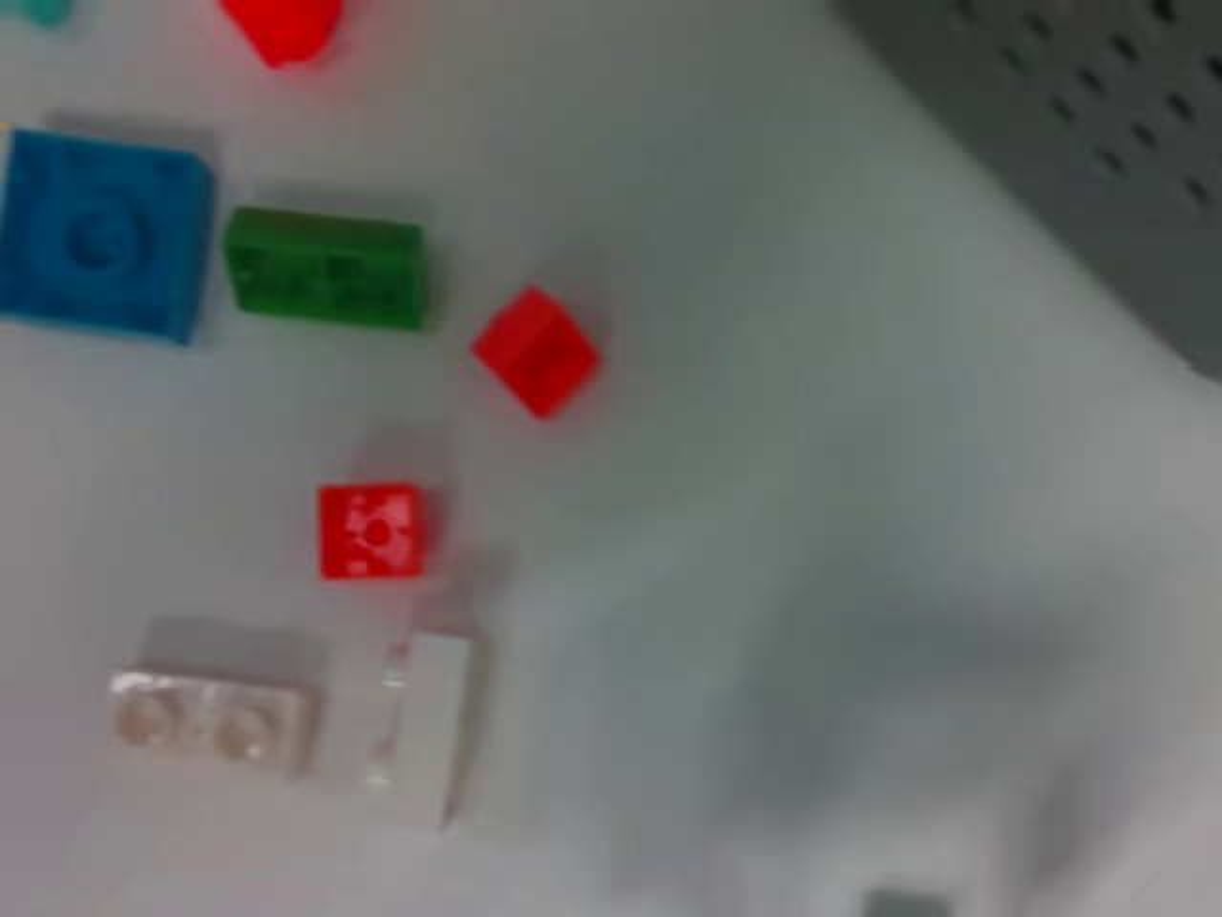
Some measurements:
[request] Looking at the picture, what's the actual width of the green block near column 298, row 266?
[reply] ~0.7 inches
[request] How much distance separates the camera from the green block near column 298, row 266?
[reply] ~7.7 inches
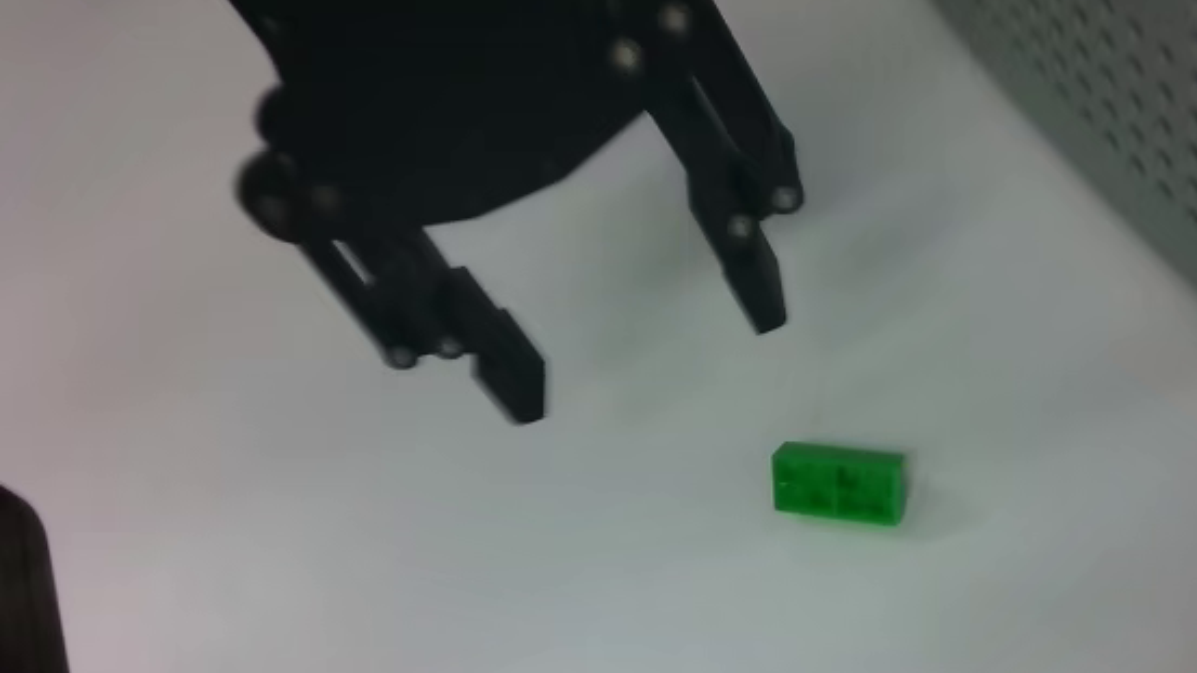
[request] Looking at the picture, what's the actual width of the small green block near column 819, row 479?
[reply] ~0.7 inches
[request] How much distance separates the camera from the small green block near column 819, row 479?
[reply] ~12.7 inches
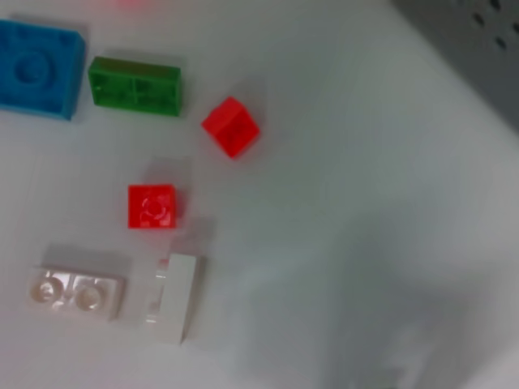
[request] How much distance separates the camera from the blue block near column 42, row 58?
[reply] ~7.1 inches
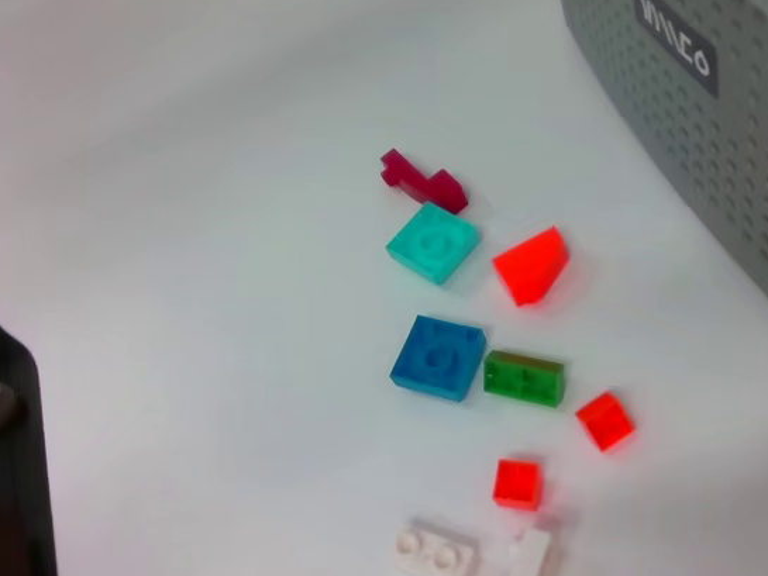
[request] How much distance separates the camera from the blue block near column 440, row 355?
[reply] ~14.2 inches
